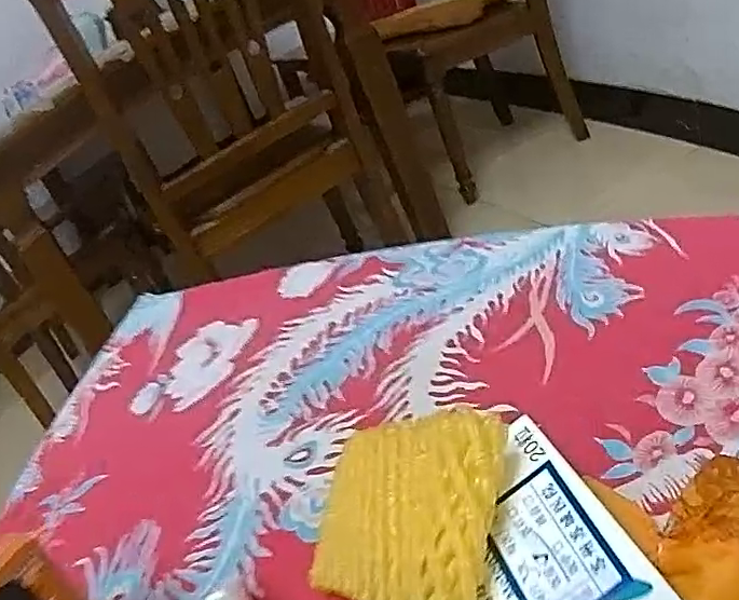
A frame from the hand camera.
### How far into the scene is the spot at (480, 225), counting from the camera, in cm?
154.9 cm

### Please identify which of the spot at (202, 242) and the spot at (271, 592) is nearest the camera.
The spot at (271, 592)

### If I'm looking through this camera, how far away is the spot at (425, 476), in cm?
17.9 cm

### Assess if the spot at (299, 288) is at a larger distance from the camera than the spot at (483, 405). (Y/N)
Y

